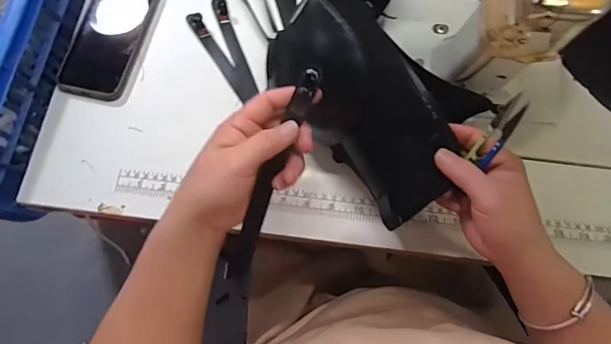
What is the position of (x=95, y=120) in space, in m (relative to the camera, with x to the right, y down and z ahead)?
(-0.231, -0.057, 0.460)

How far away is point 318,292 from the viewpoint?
0.522 m

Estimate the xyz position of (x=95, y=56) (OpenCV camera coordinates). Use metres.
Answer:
(-0.239, -0.132, 0.474)

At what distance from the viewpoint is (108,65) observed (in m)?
0.473

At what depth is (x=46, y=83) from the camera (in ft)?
1.669

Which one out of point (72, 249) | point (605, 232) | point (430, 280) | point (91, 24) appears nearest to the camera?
point (605, 232)

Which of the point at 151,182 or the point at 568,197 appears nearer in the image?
the point at 151,182

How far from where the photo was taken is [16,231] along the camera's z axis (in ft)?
3.735

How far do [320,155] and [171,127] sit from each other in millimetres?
168

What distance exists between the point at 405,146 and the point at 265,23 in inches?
9.77

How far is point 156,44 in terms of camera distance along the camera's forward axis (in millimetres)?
487

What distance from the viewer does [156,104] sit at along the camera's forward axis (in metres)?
0.469

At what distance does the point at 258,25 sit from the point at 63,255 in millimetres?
1041

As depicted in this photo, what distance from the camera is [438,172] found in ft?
1.112

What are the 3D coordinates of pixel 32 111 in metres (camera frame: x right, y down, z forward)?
(-0.323, -0.073, 0.497)

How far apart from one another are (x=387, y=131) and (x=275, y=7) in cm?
24.4

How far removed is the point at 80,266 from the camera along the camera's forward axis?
122.9 centimetres

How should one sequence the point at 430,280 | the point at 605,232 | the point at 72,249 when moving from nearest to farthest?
the point at 605,232
the point at 430,280
the point at 72,249

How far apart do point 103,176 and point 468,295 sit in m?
0.481

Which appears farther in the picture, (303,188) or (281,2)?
(281,2)

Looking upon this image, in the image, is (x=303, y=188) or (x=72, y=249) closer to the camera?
(x=303, y=188)

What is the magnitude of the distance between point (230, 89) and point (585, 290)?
391mm

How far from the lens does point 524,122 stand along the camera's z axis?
1.443 feet
